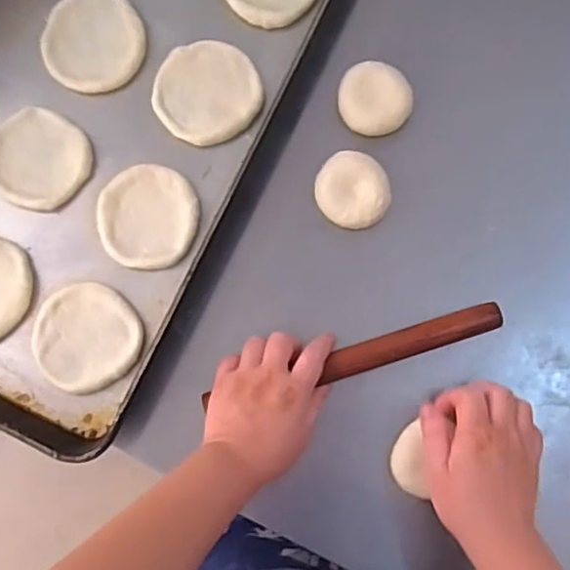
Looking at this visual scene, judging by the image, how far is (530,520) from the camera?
454 mm

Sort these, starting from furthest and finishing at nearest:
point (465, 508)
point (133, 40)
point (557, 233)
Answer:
point (133, 40), point (557, 233), point (465, 508)

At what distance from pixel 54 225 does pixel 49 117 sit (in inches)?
4.16

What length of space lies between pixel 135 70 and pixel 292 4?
0.545ft

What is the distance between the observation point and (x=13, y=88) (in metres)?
0.61

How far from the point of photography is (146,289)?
58.1cm

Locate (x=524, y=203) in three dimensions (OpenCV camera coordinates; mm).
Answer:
(223, -74, 570)

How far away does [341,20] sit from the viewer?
2.106 ft

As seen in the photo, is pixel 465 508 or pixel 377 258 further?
pixel 377 258

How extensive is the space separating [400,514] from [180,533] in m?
0.24

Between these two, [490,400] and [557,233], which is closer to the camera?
[490,400]

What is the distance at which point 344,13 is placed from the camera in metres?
0.64

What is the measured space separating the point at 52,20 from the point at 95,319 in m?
0.29

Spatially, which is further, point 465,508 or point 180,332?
point 180,332

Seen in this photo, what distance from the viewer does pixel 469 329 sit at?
535 mm

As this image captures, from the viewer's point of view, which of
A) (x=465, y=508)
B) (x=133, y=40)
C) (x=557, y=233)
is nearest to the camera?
(x=465, y=508)

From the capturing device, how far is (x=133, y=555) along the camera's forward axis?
14.55 inches

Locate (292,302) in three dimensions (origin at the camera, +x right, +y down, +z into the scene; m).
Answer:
(0.007, 0.018, 0.605)

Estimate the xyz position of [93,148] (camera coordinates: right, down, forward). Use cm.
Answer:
(-18.7, -13.1, 61.0)

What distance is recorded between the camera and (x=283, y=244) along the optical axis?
0.61m

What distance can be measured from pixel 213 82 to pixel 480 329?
1.134 feet

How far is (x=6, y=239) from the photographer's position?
1.971ft

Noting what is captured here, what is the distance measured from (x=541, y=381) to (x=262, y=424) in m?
0.26
